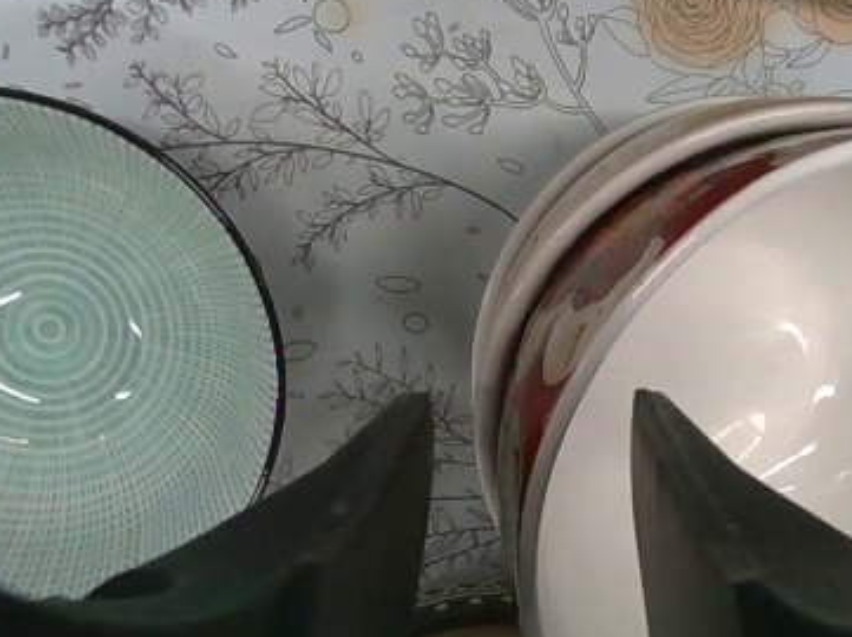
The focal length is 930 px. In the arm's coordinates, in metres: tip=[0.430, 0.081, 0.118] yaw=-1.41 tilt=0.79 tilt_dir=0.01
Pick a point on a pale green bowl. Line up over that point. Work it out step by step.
Pale green bowl: at (36, 381)
Spot straight below the gripper: (530, 415)
Error right in the picture ≈ -0.107 m
Error up in the picture ≈ -0.008 m (as if seen from straight overhead; perspective puts the point's pixel above the landing spot)
Picture right, in the arm's axes = (cos(yaw), sin(yaw)) = (cos(-1.41), sin(-1.41)) = (0.160, -0.987)
Picture up, in the arm's axes = (-sin(yaw), cos(yaw)) = (0.987, 0.160)
Move = error right * picture right + error up * picture up = -0.107 * (0.160, -0.987) + (-0.008) * (0.987, 0.160) = (-0.025, 0.104) m
Goal = tip + move = (0.430, 0.081) + (-0.025, 0.104) = (0.405, 0.185) m
Length of the move = sqrt((-0.025)^2 + 0.104^2) = 0.107 m
Lined up before the move (within 0.02 m)? 0.107 >= 0.02, so no
